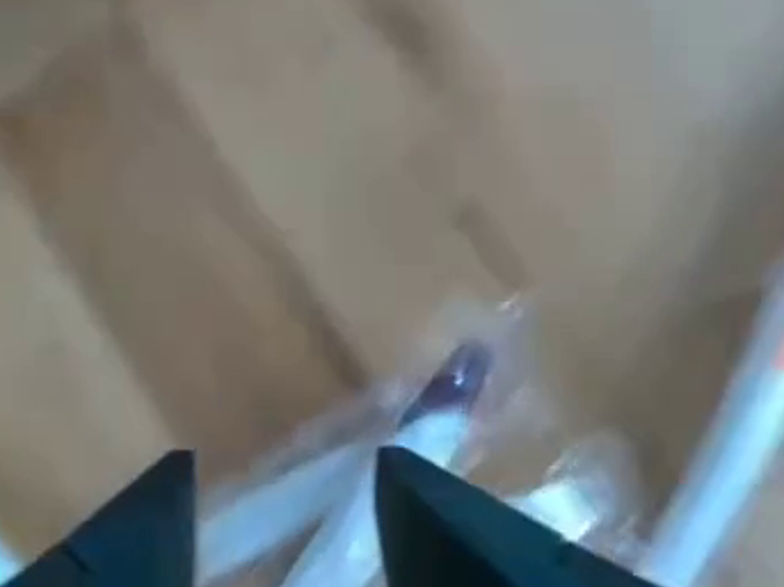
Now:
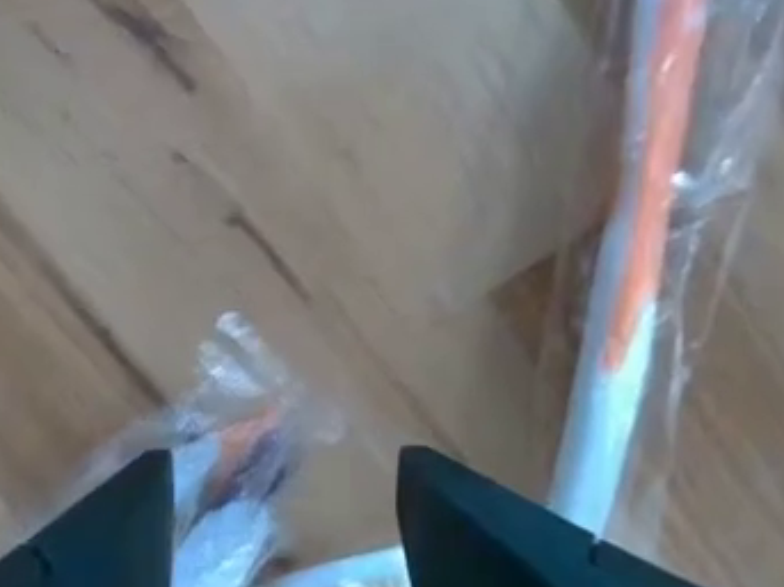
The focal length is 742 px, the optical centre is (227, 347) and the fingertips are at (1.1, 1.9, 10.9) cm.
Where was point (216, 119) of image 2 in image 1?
[460, 116]
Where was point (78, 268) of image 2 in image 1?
[301, 244]
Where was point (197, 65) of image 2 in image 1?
[449, 65]
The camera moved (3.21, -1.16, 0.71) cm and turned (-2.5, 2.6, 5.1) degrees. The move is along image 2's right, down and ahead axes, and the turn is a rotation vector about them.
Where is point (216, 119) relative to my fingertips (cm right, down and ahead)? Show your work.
Same point in image 1: (460, 116)
Lens distortion: small
Without the rotation = (460, 116) rotated by (2.5, -2.6, -5.1) degrees = (404, 65)
Disparity in x = 404 − 216 = 188 px
Pixels from centre = 404 − 227 = 177 px
Depth = (focal length × move right − pixels from centre × move ahead) / disparity = (742 × 3.21 − 177 × 0.71) / 188 = (2381.82 − 125.67) / 188 = 2256.15 / 188 = 12.0 cm
Right of the camera = (x − centre x) × depth / focal length = (216 − 227) × 12.0 / 742 = -0.2 cm
Down from the camera = (y − centre y) × depth / focal length = (119 − 347) × 12.0 / 742 = -3.7 cm
Offset = (right, down, depth) − fingertips = (-0.2, -3.7, 12.0) − (1.1, 1.9, 10.9) = (-1.3, -5.6, 1.1) cm
Between the fingers? no
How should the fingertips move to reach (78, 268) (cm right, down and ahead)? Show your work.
Same point in image 1: (301, 244)
Lens distortion: small
Without the rotation = (301, 244) rotated by (2.5, -2.6, -5.1) degrees = (257, 206)
Disparity in x = 257 − 78 = 179 px
Pixels from centre = 257 − 227 = 30 px
Depth = (focal length × move right − pixels from centre × move ahead) / disparity = (742 × 3.21 − 30 × 0.71) / 179 = (2381.82 − 21.3) / 179 = 2360.52 / 179 = 13.2 cm
Right of the camera = (x − centre x) × depth / focal length = (78 − 227) × 13.2 / 742 = -2.7 cm
Down from the camera = (y − centre y) × depth / focal length = (268 − 347) × 13.2 / 742 = -1.4 cm
Offset = (right, down, depth) − fingertips = (-2.7, -1.4, 13.2) − (1.1, 1.9, 10.9) = (-3.8, -3.3, 2.3) cm
Between the fingers? no
